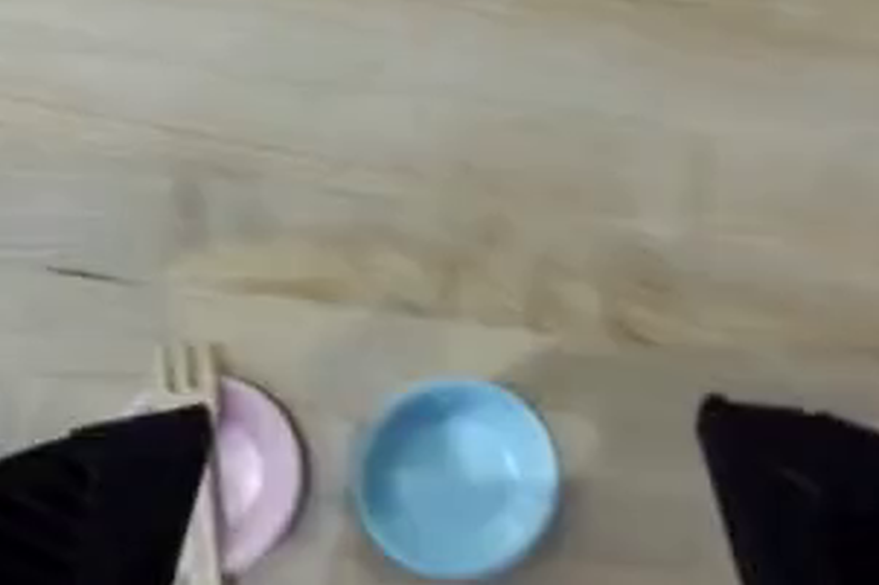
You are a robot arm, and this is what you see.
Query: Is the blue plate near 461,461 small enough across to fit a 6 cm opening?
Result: no
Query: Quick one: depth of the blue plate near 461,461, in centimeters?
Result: 41.9 cm
